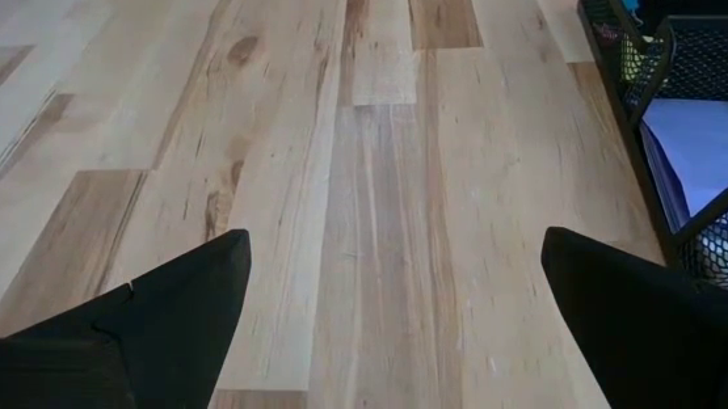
Only counting the approach direction, the organizer at (670, 57) is forward of the fingertip plane by 8.4 centimeters.
For alignment with the organizer at (670, 57), the direction of travel is right.
In the wrist camera image, the vertical offset of the organizer at (670, 57) from the gripper's pointing line is 4.0 centimeters up.
